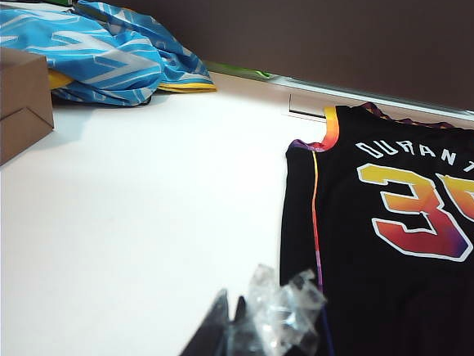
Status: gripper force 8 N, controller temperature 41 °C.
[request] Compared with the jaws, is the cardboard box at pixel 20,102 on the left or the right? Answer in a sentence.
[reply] For the cardboard box at pixel 20,102, it's left.
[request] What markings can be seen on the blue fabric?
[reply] The blue fabric bears jagged white streaks.
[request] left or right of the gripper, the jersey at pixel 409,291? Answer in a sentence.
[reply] Pretty sure it's right.
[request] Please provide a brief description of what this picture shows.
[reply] The picture shows a white surface with a black sports jersey lying on the right, a bundle of patterned fabric at the back left, and part of a brown box at the left edge.
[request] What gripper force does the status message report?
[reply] The reported gripper force is 8 N.
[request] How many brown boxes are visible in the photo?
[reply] One box
